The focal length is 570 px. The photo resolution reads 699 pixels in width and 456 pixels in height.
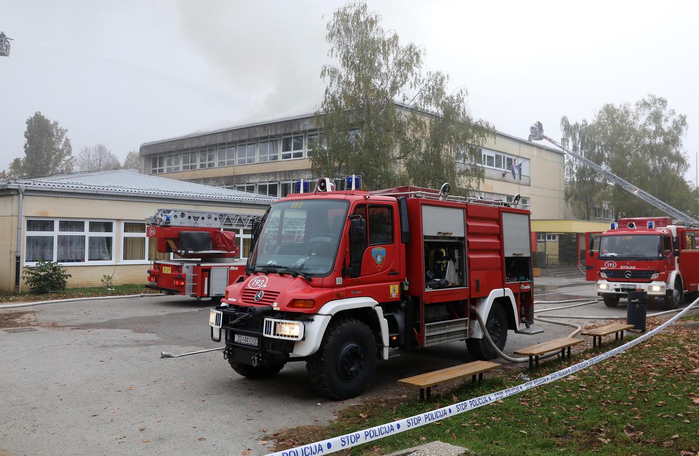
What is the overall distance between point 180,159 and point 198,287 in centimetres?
3305

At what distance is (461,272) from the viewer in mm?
9602

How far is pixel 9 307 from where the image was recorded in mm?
17231

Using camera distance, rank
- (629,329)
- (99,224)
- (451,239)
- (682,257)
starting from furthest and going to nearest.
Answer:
1. (99,224)
2. (682,257)
3. (629,329)
4. (451,239)

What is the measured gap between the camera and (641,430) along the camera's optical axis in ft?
19.0

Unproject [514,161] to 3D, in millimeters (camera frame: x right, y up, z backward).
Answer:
(13678, 5542, -46669)

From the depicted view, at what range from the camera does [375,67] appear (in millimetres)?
26786

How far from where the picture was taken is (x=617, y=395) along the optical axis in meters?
7.15

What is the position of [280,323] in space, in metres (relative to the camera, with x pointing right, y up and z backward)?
(-0.86, -1.21, -7.32)

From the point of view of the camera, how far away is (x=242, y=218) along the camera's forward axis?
20.8 m

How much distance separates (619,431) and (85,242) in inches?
866

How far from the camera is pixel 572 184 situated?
5203 centimetres

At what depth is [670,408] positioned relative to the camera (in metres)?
6.43

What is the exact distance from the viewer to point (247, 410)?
7.22 metres

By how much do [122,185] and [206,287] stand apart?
997 cm

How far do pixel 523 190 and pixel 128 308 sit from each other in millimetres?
37489

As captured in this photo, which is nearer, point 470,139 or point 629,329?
point 629,329

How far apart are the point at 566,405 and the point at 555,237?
44468mm

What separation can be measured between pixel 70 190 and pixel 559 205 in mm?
42841

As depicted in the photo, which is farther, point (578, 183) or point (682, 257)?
point (578, 183)

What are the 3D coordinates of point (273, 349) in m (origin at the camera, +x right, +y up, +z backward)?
(-0.97, -1.57, -7.48)

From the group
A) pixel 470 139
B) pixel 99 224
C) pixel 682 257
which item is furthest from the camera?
pixel 470 139

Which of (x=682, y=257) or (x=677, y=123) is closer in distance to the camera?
(x=682, y=257)
